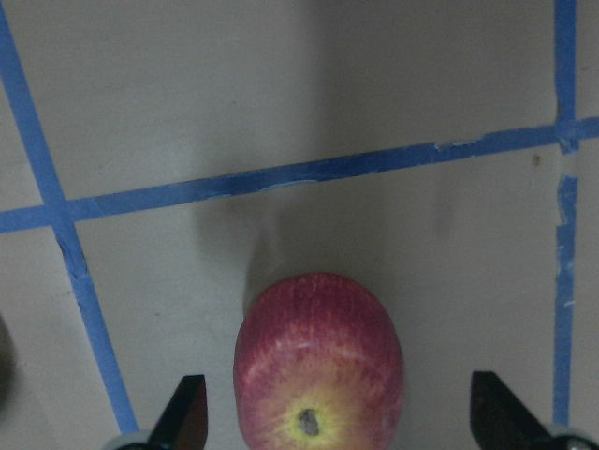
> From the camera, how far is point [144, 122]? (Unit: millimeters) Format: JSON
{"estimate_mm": 188}
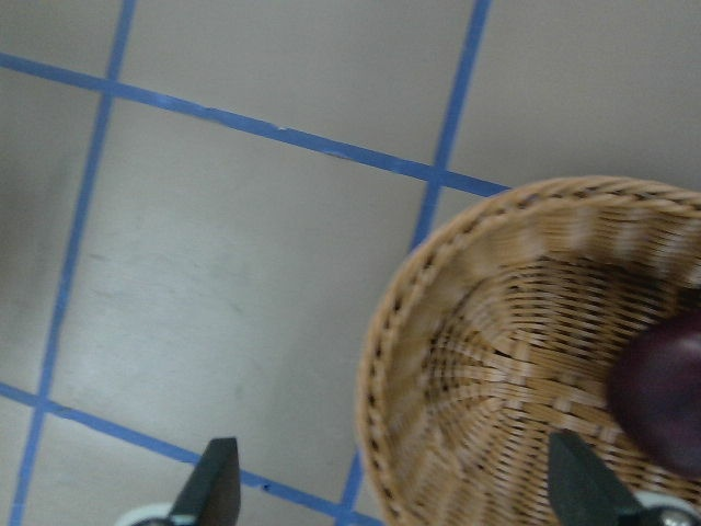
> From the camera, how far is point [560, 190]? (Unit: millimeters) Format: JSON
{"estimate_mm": 259}
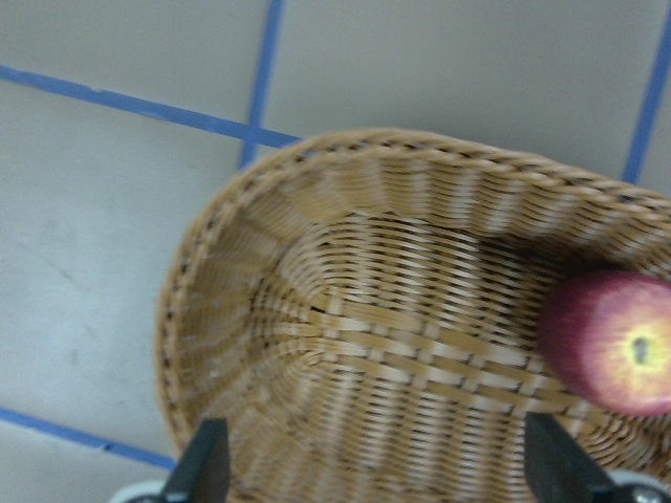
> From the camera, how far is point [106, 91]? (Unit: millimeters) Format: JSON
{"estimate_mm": 320}
